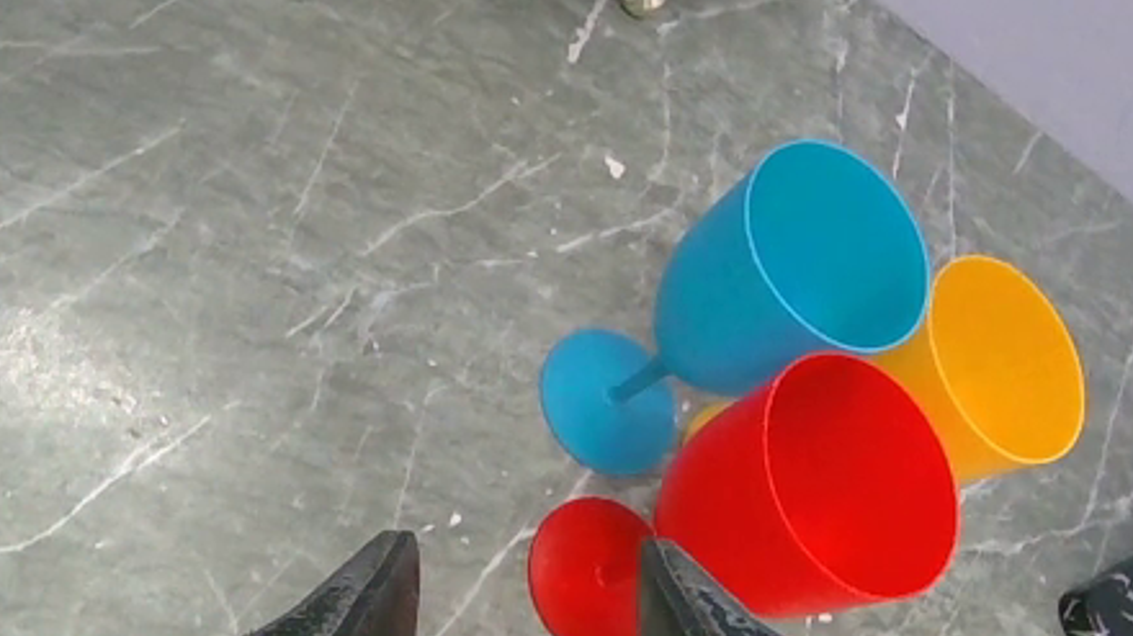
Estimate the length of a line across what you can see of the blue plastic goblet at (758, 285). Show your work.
Physical size: about 18.0 cm
Endpoints: (542, 394), (908, 211)
Size in pixels = sqrt((908 - 542)^2 + (394 - 211)^2) = 409 px
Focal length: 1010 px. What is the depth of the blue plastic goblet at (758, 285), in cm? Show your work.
Depth = focal length * physical size / size in pixels = 1010 * 18.0 / 409 = 44.4 cm
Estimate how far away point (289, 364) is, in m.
0.422
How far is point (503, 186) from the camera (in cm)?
50.1
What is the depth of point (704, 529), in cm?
33.5
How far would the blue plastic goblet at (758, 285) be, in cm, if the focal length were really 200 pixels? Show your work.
Depth = focal length * physical size / size in pixels = 200 * 18.0 / 409 = 8.8 cm
